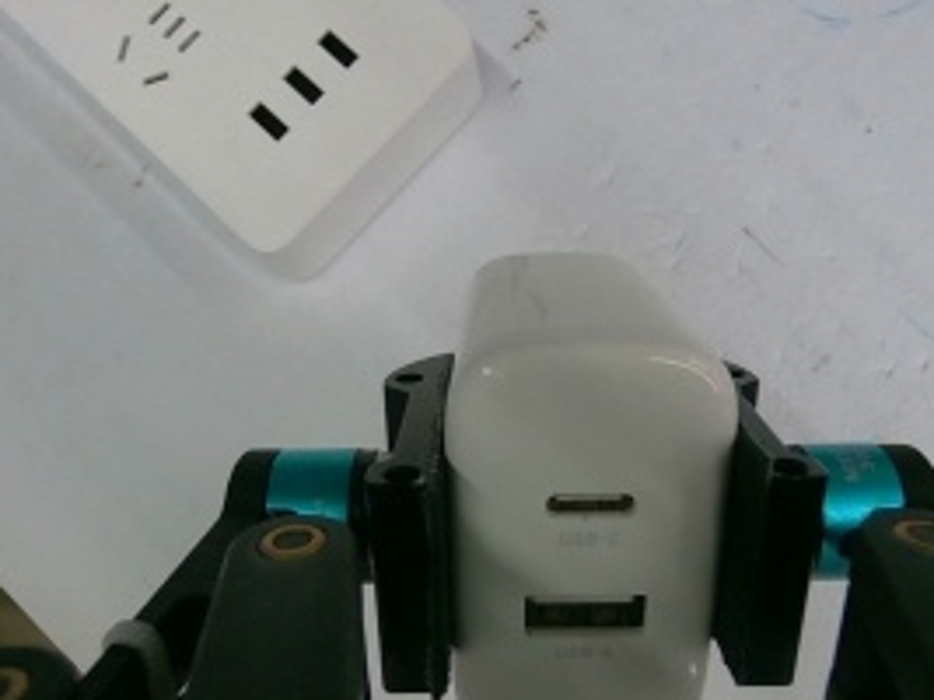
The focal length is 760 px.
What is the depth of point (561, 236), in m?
0.231
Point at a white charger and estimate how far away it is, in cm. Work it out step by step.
Pixel: (589, 428)
Endpoints: (453, 498), (722, 498)
Span in pixels = 722 - 453 = 269 px
Real span ≈ 3.1 cm
Depth = focal length · real span / span in pixels = 760 · 3.1 / 269 = 8.8 cm
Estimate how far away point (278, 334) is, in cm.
23.5
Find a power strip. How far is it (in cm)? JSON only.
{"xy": [292, 99], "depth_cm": 21.0}
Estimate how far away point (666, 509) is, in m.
0.087
